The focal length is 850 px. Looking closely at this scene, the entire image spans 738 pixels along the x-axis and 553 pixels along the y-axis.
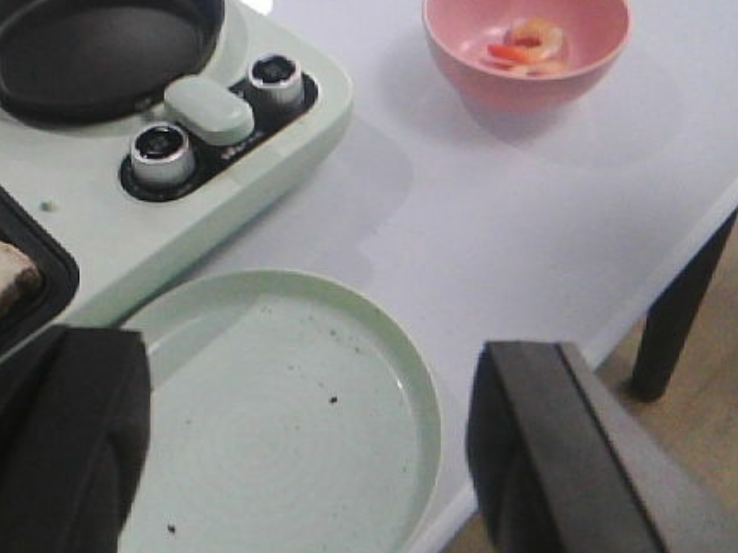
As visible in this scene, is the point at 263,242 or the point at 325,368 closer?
the point at 325,368

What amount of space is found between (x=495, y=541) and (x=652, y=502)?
2.7cm

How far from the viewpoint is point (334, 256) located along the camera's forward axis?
507 millimetres

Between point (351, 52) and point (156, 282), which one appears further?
point (351, 52)

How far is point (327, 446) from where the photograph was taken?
0.433m

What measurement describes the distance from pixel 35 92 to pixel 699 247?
16.18 inches

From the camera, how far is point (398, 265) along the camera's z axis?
50.3cm

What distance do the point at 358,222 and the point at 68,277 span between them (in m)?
0.179

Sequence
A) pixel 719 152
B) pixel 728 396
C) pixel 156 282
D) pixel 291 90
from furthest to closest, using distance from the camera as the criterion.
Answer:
pixel 728 396
pixel 719 152
pixel 291 90
pixel 156 282

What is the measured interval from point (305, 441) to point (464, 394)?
0.087 metres

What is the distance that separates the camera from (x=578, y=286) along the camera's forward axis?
1.627 feet

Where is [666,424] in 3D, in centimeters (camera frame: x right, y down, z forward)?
(44.5, 21.9, 134.1)

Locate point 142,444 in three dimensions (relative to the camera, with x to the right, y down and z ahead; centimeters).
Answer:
(-3.0, 2.2, 11.2)

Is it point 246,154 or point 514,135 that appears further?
point 514,135

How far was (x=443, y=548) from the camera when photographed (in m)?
0.413

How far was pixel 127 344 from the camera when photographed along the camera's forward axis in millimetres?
108

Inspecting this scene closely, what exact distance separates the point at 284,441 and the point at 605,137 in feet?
0.972

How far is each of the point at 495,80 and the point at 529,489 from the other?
0.455m

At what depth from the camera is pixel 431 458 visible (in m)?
0.421

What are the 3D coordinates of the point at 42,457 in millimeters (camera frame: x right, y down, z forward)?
(-33, 18, 87)

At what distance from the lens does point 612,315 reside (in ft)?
1.592

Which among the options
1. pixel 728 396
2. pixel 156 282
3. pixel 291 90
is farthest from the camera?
pixel 728 396

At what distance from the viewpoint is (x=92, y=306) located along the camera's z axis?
425 millimetres
